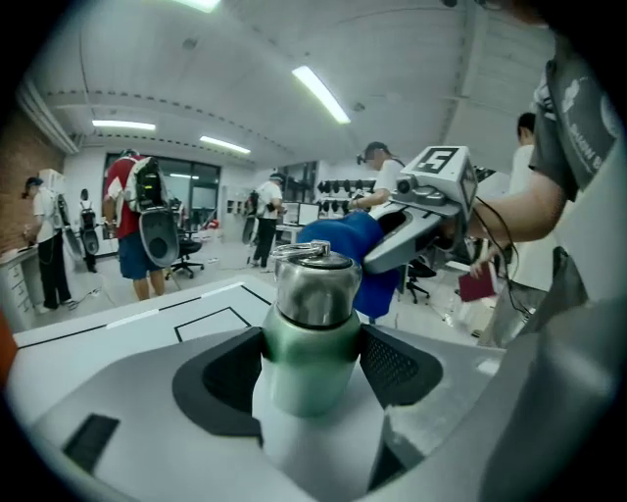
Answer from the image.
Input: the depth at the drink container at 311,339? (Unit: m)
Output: approx. 0.068 metres
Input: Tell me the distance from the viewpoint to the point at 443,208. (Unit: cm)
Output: approx. 12.7 centimetres
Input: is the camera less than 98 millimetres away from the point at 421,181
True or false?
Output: false
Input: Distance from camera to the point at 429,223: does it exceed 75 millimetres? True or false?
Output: true
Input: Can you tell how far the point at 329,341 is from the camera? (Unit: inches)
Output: approx. 2.7 inches
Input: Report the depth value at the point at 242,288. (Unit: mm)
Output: approx. 303 millimetres
